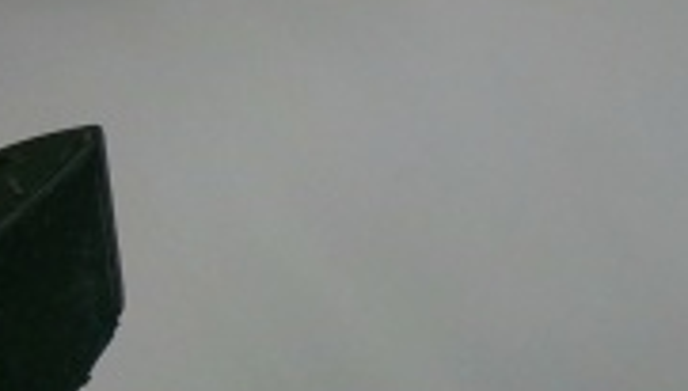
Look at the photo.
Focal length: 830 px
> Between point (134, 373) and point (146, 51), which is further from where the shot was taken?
Between point (146, 51) and point (134, 373), the greater distance from the camera belongs to point (146, 51).
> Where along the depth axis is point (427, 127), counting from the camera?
Looking through the camera, point (427, 127) is about 0.25 m away.
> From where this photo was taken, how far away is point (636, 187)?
The camera is separated from point (636, 187) by 0.22 m.
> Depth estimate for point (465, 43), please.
Looking through the camera, point (465, 43) is about 0.27 m away.
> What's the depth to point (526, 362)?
In camera coordinates, point (526, 362) has a depth of 0.19 m.
